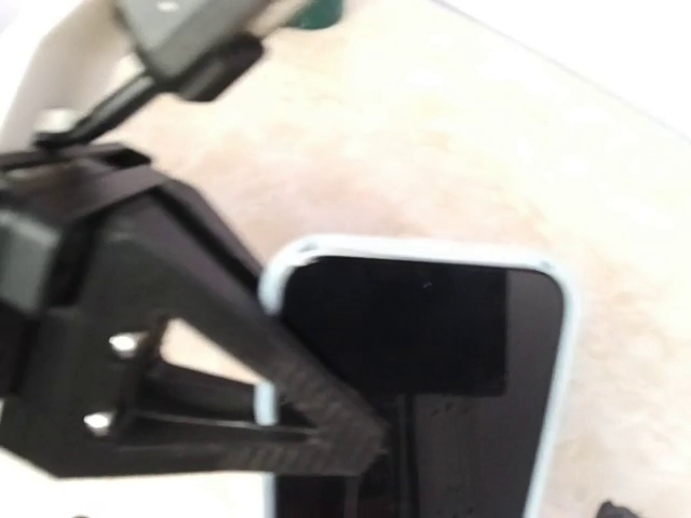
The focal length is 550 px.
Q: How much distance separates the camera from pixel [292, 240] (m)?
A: That's 0.419 meters.
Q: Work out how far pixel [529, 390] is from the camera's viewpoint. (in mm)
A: I'd say 132 millimeters.
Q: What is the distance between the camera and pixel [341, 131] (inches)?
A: 19.4 inches.
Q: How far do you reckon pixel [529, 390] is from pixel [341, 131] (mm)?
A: I'd say 393 millimeters.
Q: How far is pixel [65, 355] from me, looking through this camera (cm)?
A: 10.4 centimeters.
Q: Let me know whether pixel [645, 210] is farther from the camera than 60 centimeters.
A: No.
